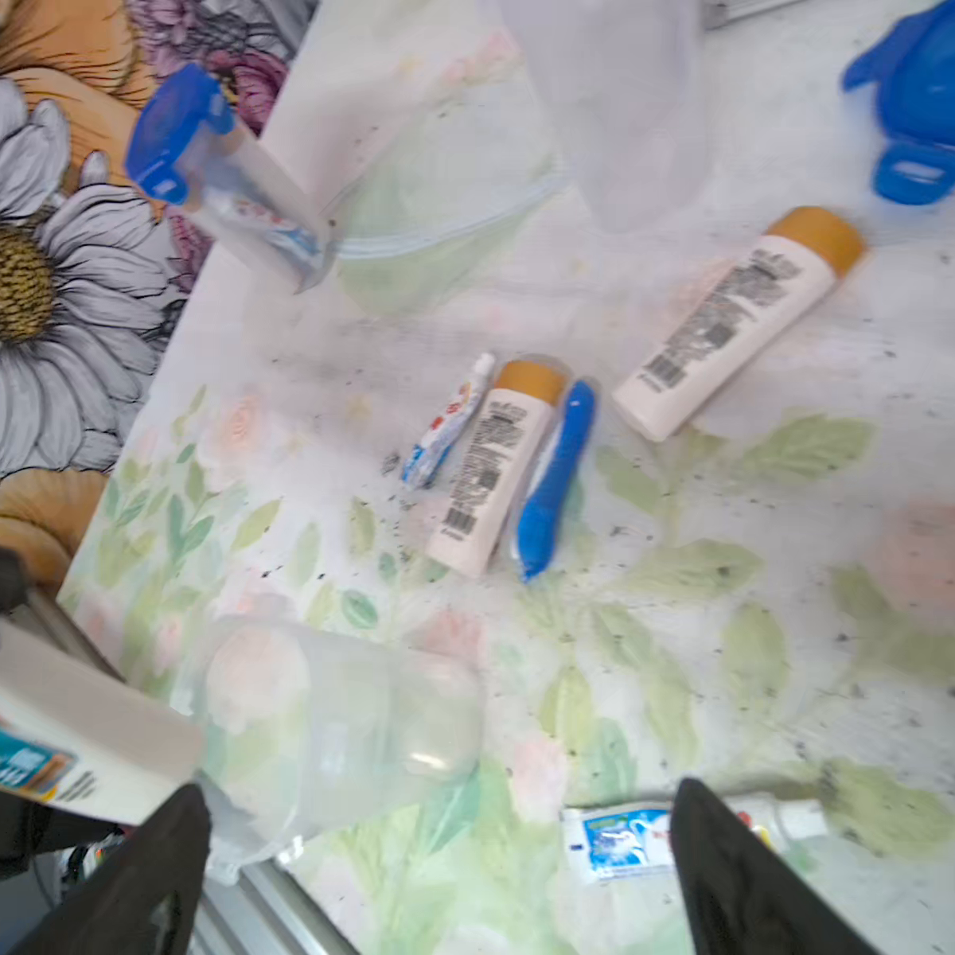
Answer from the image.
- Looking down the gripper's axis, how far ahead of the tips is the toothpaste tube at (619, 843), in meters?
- The toothpaste tube at (619, 843) is 0.083 m ahead.
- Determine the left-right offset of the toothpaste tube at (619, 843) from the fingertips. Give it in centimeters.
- 7.9 cm to the right to line up with the toothpaste tube at (619, 843).
